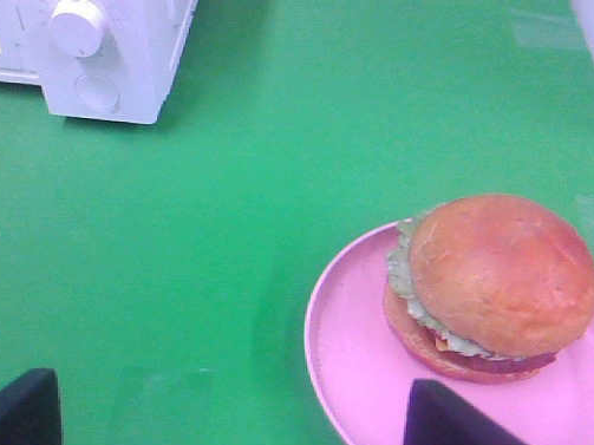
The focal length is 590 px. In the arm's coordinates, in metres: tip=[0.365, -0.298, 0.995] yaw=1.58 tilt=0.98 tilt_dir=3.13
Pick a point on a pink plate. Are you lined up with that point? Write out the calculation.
Pink plate: pixel (354, 354)
Spot straight below the gripper: below the image
Error right in the image ≈ 0.088 m
Error up in the image ≈ 0.126 m
Image right, in the arm's axes = (cos(yaw), sin(yaw)) = (cos(1.58), sin(1.58)) = (-0.009, 1.000)
Image up, in the arm's axes = (-sin(yaw), cos(yaw)) = (-1.000, -0.009)
Move = error right × image right + error up × image up = 0.088 × (-0.009, 1.000) + 0.126 × (-1.000, -0.009) = (-0.127, 0.087) m
Goal = tip + move = (0.365, -0.298) + (-0.127, 0.087) = (0.238, -0.211) m
Length of the move = √((-0.127)² + 0.087²) = 0.154 m
Lined up (within 0.02 m)? 0.154 ≥ 0.02, so no
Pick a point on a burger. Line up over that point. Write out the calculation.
Burger: pixel (493, 287)
Spot straight below the gripper: below the image
Error right in the image ≈ 0.145 m
Error up in the image ≈ 0.127 m
Image right, in the arm's axes = (cos(yaw), sin(yaw)) = (cos(1.58), sin(1.58)) = (-0.009, 1.000)
Image up, in the arm's axes = (-sin(yaw), cos(yaw)) = (-1.000, -0.009)
Move = error right × image right + error up × image up = 0.145 × (-0.009, 1.000) + 0.127 × (-1.000, -0.009) = (-0.128, 0.144) m
Goal = tip + move = (0.365, -0.298) + (-0.128, 0.144) = (0.237, -0.154) m
Length of the move = √((-0.128)² + 0.144²) = 0.193 m
Lined up already (within 0.02 m)? 0.193 ≥ 0.02, so no
